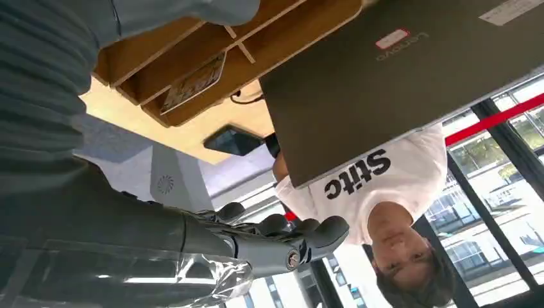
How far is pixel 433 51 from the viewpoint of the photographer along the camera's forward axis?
29.9 centimetres

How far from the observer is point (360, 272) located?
3341mm

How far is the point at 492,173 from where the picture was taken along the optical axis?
3087mm

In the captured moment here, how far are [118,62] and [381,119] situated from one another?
239 mm

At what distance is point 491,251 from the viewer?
297.3 cm

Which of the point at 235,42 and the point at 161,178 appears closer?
the point at 235,42

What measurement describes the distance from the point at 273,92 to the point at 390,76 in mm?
151

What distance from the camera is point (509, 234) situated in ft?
9.626

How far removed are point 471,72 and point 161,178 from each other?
129.2 centimetres

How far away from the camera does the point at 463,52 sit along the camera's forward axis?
0.281m

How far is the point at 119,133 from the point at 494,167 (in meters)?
3.708

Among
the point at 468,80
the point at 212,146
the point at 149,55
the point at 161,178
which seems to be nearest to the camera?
the point at 149,55

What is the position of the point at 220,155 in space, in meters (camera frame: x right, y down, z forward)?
(-0.129, -0.001, 0.684)

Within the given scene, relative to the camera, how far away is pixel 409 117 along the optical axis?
0.262 m

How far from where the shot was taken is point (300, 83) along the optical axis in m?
0.366

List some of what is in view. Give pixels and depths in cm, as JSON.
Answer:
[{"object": "printed card", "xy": [192, 83], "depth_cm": 20.9}]

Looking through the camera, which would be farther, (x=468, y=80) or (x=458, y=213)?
(x=458, y=213)

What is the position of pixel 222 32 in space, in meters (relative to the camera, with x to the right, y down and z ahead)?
(-0.040, -0.097, 0.217)
